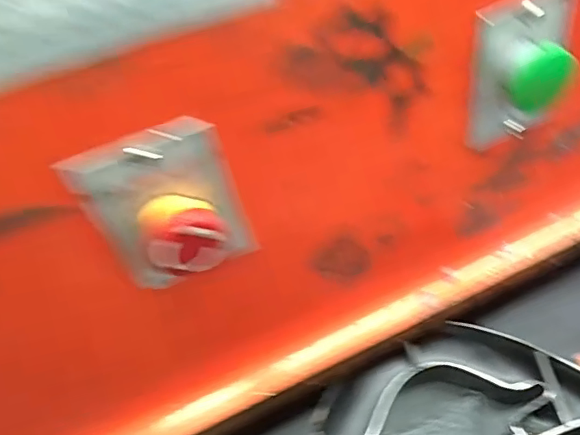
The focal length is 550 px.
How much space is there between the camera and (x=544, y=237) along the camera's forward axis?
0.43 metres

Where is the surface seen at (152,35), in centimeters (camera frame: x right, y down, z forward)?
(-5.3, -7.1, 22.6)

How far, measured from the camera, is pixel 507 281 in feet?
1.41

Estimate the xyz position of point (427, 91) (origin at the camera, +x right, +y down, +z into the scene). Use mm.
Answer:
(76, -70, 297)

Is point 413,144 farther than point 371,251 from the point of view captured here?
No

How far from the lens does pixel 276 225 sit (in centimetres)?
32.6

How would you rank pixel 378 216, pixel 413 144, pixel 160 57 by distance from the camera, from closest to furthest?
pixel 160 57 → pixel 413 144 → pixel 378 216

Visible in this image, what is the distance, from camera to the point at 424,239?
38.9cm

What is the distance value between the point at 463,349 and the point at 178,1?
13.51 inches

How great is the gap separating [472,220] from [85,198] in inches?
10.43

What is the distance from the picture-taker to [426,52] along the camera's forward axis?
27.8cm

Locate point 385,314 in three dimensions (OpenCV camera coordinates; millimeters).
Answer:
(74, 75, 414)

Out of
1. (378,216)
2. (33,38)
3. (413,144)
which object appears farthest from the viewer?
(378,216)

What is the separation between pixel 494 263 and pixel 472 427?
0.427 ft

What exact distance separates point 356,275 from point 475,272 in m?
0.11

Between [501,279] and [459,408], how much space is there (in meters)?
0.11

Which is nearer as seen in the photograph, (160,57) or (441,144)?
(160,57)

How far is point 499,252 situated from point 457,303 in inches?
2.18

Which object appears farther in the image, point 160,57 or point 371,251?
point 371,251

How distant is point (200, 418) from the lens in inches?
15.37

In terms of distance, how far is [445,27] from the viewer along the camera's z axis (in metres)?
0.27

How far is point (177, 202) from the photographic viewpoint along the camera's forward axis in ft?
0.94

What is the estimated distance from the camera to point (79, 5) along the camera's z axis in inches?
8.13
